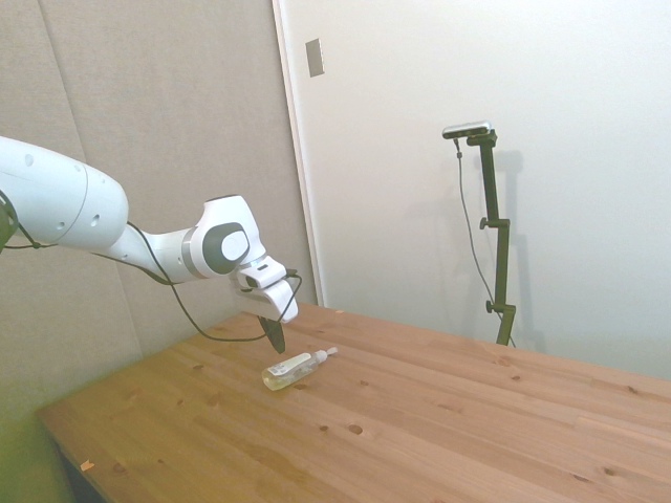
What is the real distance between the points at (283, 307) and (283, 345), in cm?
14.7
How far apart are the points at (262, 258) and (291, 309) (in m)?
0.115
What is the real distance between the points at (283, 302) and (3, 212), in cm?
45.4
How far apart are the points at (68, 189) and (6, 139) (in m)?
0.075
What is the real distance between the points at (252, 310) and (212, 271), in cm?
19.5
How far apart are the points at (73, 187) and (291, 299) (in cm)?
41.1
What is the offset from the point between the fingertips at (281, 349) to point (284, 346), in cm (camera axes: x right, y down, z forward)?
0.7, -0.8, -0.4
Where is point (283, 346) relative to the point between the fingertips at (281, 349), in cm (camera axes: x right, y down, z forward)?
0.5, -0.8, -0.6
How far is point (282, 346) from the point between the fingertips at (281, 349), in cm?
1.3
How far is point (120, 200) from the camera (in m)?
0.542
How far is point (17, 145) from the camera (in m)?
0.455
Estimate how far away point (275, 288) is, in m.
0.776
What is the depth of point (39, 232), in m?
0.480
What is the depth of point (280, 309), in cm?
77.3
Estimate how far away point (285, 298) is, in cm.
78.1
